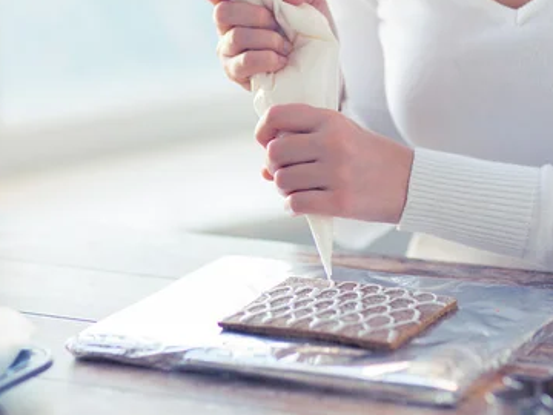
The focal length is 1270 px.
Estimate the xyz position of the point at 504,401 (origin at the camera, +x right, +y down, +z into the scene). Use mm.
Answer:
(159, 136, 890)

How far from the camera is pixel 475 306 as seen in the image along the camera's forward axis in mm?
1130

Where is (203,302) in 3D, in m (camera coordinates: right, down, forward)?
(-0.07, 0.09, 1.16)

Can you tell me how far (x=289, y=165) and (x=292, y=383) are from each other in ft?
1.02

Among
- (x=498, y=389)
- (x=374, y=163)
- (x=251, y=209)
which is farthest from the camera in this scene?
(x=251, y=209)

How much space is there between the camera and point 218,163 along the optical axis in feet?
9.21

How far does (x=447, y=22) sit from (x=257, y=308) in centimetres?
55

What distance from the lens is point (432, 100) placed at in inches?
60.0

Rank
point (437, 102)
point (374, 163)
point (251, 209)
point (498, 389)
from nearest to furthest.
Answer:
point (498, 389) → point (374, 163) → point (437, 102) → point (251, 209)

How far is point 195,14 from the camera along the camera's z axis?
2.87m

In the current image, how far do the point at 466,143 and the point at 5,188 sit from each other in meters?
1.25

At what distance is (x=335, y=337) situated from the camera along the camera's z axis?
1018mm

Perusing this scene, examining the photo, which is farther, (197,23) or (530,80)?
(197,23)

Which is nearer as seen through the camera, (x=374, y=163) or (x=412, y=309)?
(x=412, y=309)

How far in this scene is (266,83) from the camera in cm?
123

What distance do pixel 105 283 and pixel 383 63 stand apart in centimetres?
56

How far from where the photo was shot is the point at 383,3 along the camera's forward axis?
1.60 m

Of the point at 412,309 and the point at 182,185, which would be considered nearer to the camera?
the point at 412,309

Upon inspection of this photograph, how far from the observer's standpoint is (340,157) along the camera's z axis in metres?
1.23

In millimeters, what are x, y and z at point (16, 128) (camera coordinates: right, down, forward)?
(-522, -158, 2534)

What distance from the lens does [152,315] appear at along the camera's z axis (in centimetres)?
113

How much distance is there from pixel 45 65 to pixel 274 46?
1.53 metres

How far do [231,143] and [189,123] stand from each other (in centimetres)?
11
